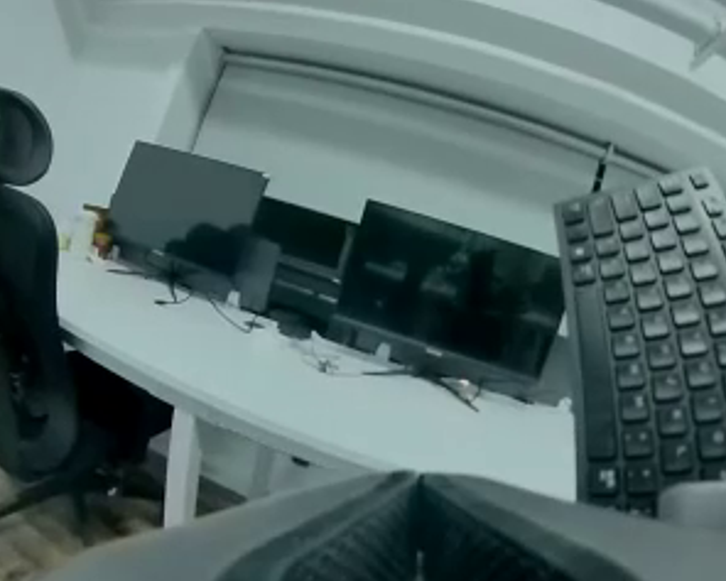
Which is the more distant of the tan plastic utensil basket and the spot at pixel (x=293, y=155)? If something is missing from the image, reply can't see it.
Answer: can't see it
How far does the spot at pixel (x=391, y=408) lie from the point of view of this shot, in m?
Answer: 0.826
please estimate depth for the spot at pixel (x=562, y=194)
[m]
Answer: 1.314
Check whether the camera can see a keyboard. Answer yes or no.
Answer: Yes
